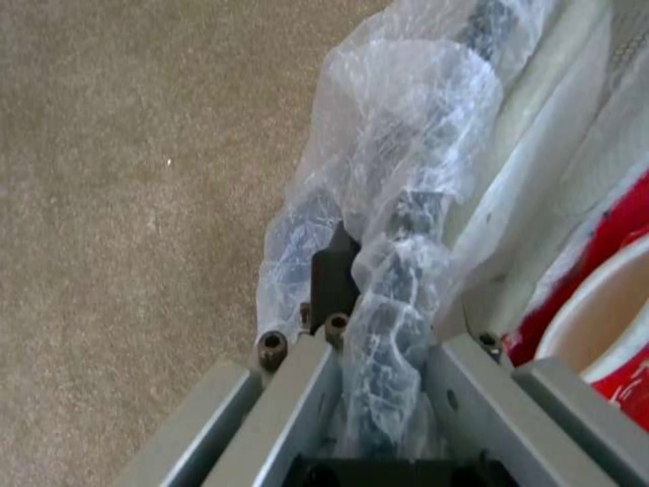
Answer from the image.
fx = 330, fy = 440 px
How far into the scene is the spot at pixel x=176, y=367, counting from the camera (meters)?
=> Roughly 0.35 meters.
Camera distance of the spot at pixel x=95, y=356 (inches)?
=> Roughly 14 inches.
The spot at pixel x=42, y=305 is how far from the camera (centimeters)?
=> Roughly 35 centimeters.
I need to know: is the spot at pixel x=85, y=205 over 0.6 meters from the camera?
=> Nope.
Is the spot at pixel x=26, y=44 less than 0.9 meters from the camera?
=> Yep.
